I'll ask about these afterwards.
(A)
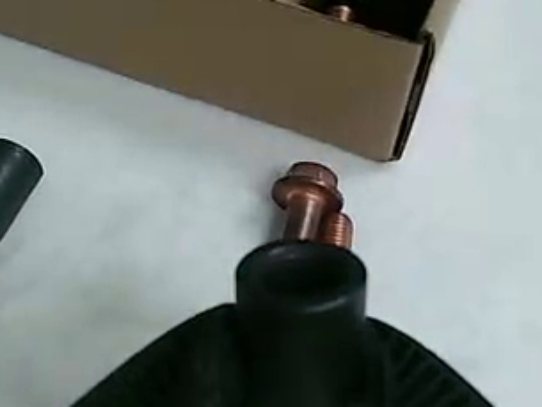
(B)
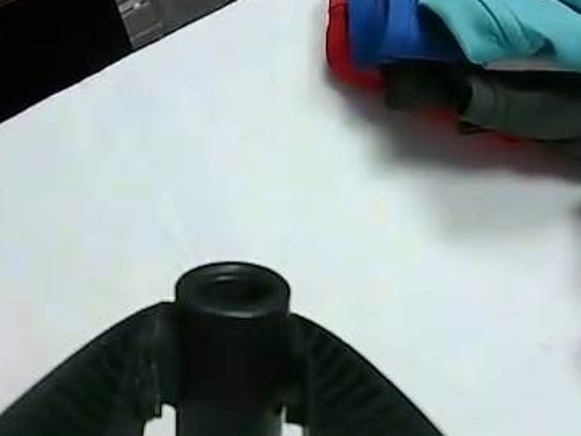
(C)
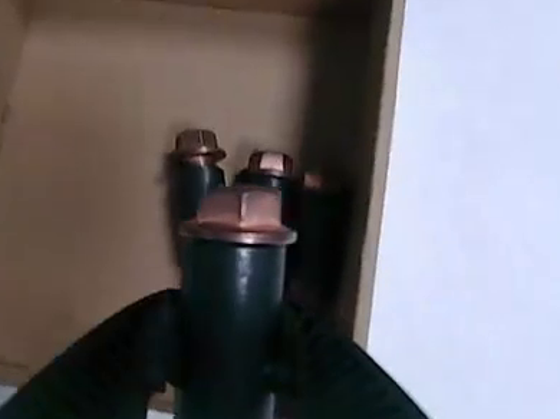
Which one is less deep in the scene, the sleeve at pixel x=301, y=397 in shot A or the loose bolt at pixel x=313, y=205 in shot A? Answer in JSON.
{"answer": "sleeve"}
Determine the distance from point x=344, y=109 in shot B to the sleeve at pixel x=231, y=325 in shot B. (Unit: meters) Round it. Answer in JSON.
{"answer_m": 0.30}
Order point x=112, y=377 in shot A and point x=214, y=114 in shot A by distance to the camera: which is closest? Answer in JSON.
{"answer": "point x=112, y=377 in shot A"}
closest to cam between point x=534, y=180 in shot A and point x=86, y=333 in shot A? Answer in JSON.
{"answer": "point x=86, y=333 in shot A"}
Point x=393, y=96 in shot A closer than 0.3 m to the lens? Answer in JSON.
{"answer": true}
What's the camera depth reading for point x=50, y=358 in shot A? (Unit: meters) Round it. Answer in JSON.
{"answer_m": 0.21}
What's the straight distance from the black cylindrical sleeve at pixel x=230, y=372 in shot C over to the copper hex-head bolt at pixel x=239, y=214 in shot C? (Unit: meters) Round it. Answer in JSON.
{"answer_m": 0.03}
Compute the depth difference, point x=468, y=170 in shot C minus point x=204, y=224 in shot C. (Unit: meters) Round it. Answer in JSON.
{"answer_m": 0.12}
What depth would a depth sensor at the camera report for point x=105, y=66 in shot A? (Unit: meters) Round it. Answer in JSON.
{"answer_m": 0.27}
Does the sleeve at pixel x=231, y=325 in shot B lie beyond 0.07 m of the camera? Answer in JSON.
{"answer": true}
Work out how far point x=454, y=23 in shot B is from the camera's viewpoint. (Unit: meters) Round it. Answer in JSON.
{"answer_m": 0.33}
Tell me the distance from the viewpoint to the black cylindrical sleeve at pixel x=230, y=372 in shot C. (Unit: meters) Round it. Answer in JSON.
{"answer_m": 0.12}
